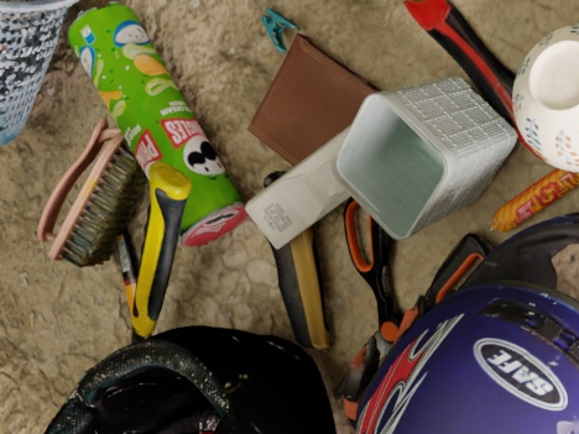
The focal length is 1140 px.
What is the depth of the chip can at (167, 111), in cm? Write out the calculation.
Edge pixels: (91, 9), (223, 236)
Actual span across the line of sight: about 24.7 cm
Apparent span = sqrt((223 - 91)^2 + (236 - 9)^2) = 263 px
Depth = focal length * actual span / apparent span = 1140 * 24.7 / 263 = 107.1 cm
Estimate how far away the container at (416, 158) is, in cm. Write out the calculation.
Edge pixels: (362, 208), (477, 93)
Actual span across the line of sight: about 12.9 cm
Apparent span = sqrt((477 - 362)^2 + (208 - 93)^2) = 163 px
Depth = focal length * actual span / apparent span = 1140 * 12.9 / 163 = 90.2 cm
